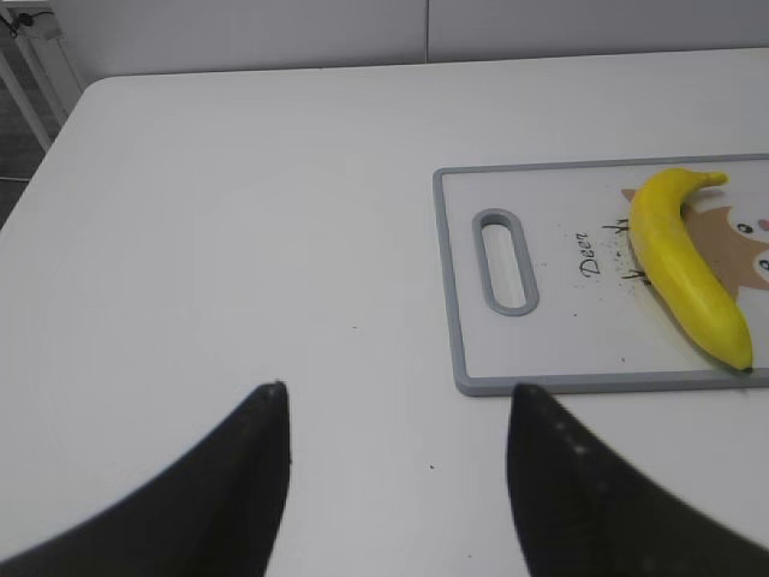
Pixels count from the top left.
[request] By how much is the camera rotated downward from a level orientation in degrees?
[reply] 50
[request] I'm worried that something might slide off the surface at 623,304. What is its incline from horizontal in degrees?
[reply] 1
